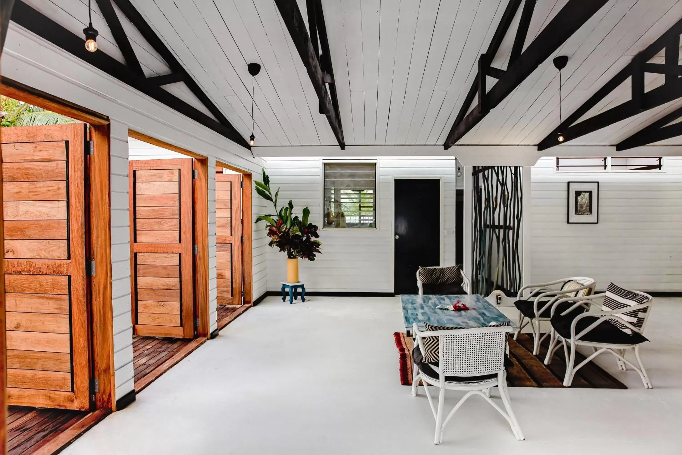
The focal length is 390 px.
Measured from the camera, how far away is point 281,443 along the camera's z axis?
244cm

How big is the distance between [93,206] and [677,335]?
20.2 ft

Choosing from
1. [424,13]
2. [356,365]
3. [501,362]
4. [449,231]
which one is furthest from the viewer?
[449,231]

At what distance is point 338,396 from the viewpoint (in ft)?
10.0

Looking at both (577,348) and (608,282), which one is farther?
(608,282)

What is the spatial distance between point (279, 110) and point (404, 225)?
298cm

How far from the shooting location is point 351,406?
114 inches

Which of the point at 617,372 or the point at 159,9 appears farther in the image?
the point at 617,372

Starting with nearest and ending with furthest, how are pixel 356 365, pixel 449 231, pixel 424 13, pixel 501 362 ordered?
1. pixel 501 362
2. pixel 424 13
3. pixel 356 365
4. pixel 449 231

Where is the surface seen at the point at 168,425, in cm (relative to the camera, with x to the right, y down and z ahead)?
(-119, 136, 266)

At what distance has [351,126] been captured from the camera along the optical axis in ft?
17.0

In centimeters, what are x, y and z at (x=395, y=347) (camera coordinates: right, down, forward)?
(59, 128, 414)

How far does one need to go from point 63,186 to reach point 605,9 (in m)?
4.35

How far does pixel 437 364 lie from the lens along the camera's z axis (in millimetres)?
2535

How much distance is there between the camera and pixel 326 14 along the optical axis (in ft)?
10.2

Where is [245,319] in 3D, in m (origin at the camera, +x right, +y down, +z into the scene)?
(-1.28, 1.24, 5.22)

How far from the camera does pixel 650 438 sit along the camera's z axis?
2.51 metres

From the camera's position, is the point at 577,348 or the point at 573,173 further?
the point at 573,173

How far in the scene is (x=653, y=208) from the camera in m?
6.57

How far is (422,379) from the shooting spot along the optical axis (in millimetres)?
2721

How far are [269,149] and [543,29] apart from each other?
13.5 ft

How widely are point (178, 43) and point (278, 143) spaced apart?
2605 mm

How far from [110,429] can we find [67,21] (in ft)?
8.66
